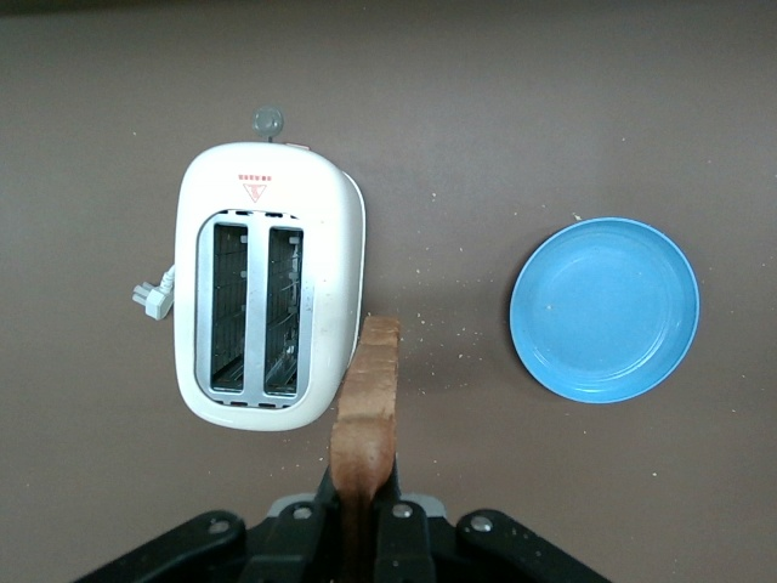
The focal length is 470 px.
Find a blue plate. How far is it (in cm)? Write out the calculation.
Location: (605, 300)
Endpoints: (510, 310), (698, 310)
Apparent span = 698 - 510 = 188 px
Real span ~ 19.8 cm
Depth = focal length * real span / apparent span = 470 * 19.8 / 188 = 49.5 cm
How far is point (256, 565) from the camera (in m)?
0.090
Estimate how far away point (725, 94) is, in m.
0.483
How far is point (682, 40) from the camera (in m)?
0.476
